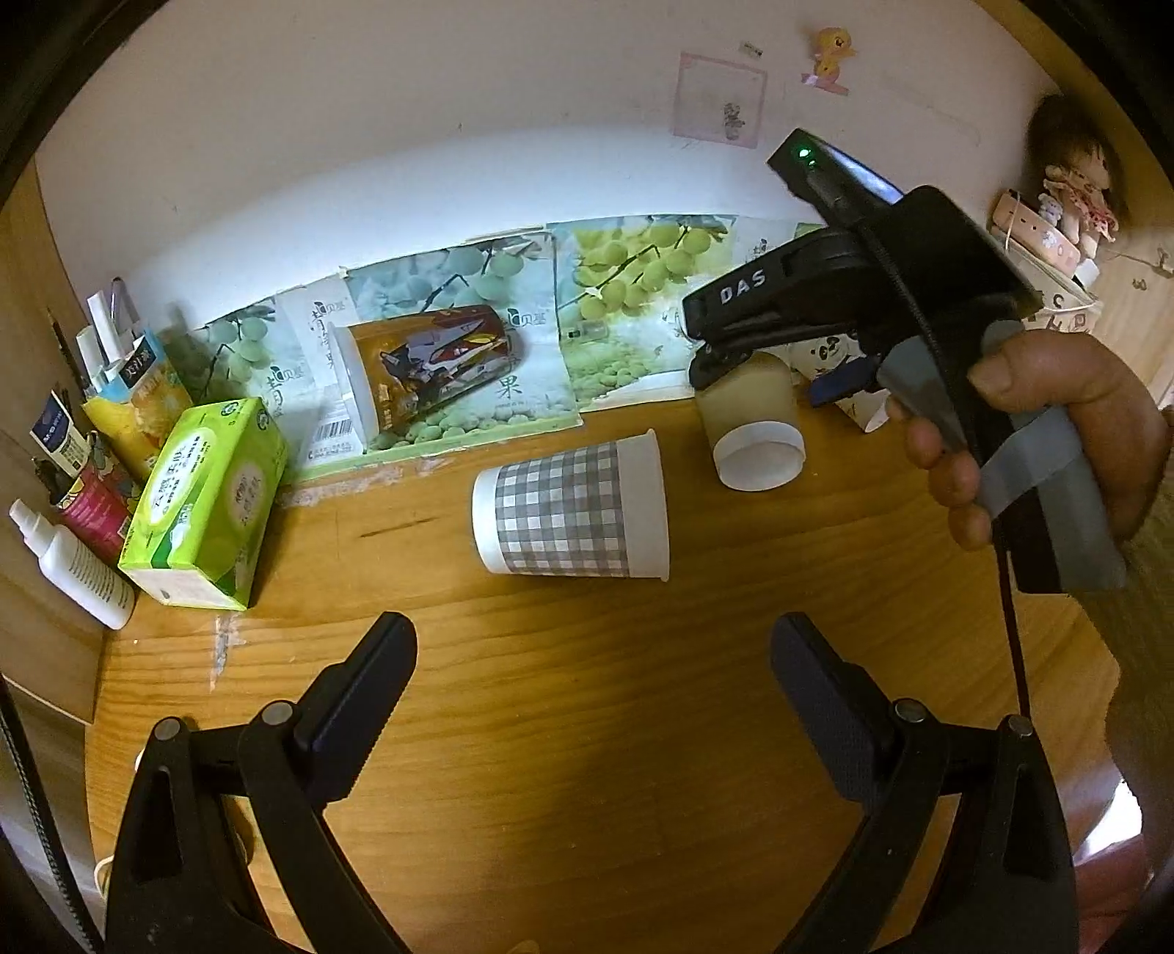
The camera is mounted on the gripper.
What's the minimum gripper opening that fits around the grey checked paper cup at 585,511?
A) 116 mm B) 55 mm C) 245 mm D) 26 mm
B) 55 mm
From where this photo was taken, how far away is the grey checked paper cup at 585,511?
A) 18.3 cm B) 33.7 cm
A) 18.3 cm
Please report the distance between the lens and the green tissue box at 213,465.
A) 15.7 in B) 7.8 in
B) 7.8 in
